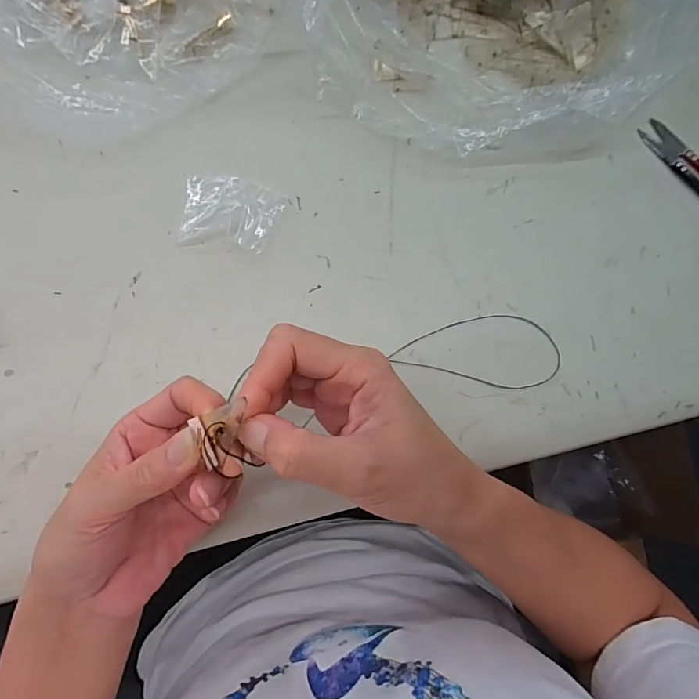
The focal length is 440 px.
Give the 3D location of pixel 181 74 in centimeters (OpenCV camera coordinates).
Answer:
(-11.7, -19.3, 31.2)

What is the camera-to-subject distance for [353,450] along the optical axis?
18.2 centimetres

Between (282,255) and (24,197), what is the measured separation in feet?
0.560

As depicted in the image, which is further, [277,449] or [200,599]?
[200,599]

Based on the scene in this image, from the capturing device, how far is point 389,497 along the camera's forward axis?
0.187 m

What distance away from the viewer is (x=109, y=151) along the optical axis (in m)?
0.305

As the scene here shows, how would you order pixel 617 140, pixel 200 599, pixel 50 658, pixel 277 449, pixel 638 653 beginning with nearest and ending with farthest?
pixel 277 449 → pixel 50 658 → pixel 638 653 → pixel 617 140 → pixel 200 599

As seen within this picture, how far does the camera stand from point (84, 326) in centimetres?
28.8

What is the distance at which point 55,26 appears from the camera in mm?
300

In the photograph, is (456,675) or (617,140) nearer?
(456,675)

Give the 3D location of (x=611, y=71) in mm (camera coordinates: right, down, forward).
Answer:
(202, -213, 330)

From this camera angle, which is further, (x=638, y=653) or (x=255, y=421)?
(x=638, y=653)

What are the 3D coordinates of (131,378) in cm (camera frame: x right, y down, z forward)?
(-13.9, 1.9, 28.5)

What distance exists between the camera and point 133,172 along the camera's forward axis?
0.997 ft

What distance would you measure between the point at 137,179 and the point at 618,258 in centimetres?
35.1

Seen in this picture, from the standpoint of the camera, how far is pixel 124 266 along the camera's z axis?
29.6 centimetres

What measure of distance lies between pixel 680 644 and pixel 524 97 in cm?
36.9

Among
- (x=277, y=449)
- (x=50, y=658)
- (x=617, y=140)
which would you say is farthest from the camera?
(x=617, y=140)

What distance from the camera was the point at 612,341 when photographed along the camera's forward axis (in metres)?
0.315

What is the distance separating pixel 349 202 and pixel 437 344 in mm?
120

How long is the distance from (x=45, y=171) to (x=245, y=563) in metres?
0.335

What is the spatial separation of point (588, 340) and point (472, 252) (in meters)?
0.107

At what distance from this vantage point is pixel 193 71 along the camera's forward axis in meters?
0.314
